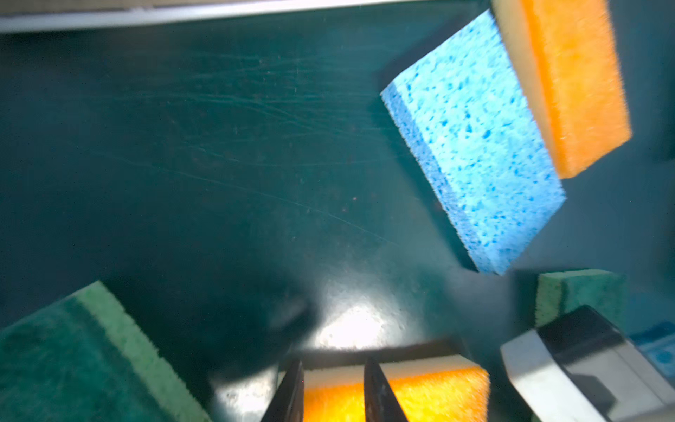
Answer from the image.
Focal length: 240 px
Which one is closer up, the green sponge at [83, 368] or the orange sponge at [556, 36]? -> The green sponge
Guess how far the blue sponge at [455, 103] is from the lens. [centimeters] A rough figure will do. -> 12 centimeters
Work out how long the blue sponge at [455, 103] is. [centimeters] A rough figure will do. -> 12 centimeters
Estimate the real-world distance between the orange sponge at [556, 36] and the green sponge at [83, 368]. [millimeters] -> 261 millimeters
